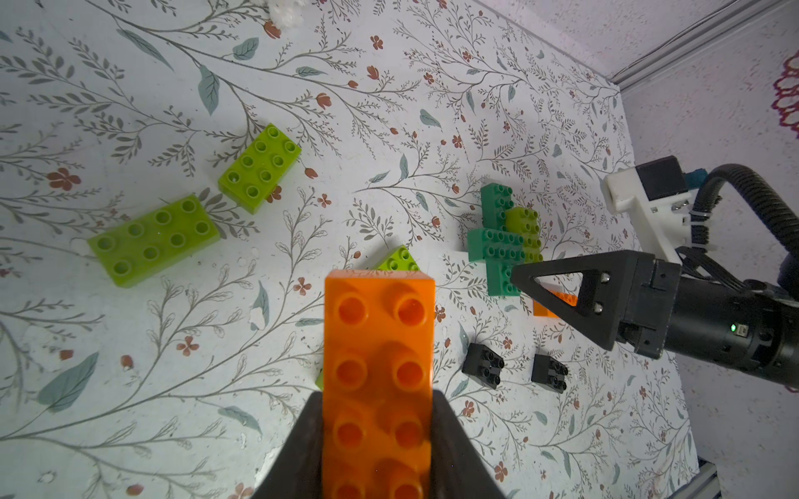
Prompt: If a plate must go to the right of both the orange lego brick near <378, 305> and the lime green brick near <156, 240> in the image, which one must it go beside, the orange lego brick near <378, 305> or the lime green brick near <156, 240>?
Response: the orange lego brick

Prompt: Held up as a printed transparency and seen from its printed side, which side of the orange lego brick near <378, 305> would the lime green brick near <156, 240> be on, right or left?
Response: left

